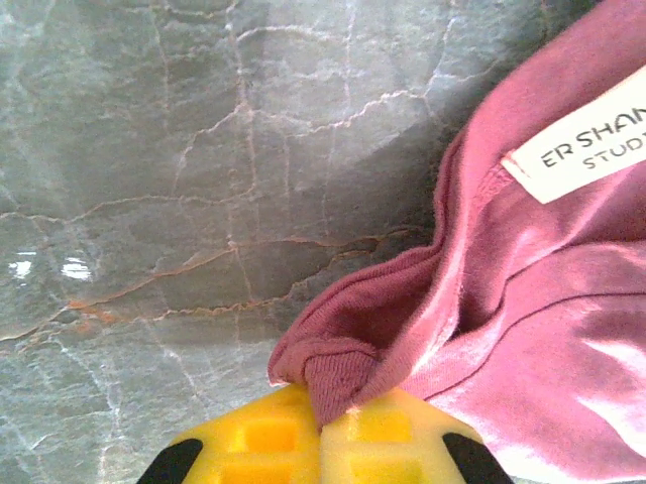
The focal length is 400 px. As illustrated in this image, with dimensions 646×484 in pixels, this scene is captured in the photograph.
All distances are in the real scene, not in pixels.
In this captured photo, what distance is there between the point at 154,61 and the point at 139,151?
0.056 ft

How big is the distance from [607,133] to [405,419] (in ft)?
0.243

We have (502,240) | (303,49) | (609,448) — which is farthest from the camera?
(609,448)

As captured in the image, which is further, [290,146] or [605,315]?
[605,315]

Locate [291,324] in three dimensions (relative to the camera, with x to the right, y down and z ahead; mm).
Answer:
(-7, 22, 107)

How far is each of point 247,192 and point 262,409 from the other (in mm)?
45

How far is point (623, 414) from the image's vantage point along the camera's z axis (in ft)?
0.473

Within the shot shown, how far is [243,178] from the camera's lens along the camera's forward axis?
8.6cm

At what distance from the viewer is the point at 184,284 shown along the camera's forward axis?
0.304ft

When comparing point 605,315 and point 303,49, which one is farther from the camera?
point 605,315

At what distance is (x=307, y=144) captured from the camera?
87mm

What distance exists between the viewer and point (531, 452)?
14.0 centimetres

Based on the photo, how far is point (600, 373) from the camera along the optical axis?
132 millimetres

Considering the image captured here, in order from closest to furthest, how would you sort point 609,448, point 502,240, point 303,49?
point 303,49 → point 502,240 → point 609,448

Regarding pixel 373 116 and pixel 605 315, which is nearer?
pixel 373 116

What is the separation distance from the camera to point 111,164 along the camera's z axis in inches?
3.03

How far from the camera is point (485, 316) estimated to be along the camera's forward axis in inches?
4.26

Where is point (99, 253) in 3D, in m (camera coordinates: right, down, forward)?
(-0.046, 0.002, 0.084)

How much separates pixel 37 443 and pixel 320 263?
0.279ft

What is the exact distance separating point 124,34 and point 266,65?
0.025 metres

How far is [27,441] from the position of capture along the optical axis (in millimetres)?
99

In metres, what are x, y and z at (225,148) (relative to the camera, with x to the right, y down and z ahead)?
(-0.019, -0.020, 0.082)

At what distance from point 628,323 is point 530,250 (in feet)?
0.163
